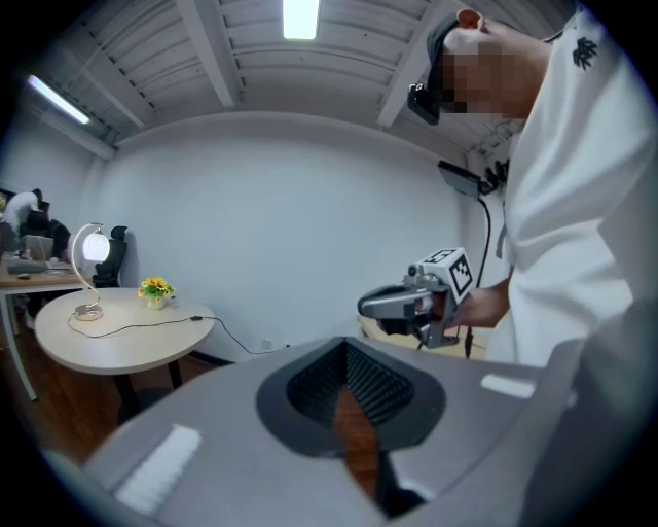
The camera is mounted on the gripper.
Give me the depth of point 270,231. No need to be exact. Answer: Along the camera's viewing axis, point 270,231 is 1.2 m out.
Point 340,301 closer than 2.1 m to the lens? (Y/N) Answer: Y
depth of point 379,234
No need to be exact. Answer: From where the picture was taken, point 379,234 is about 1.3 m away.
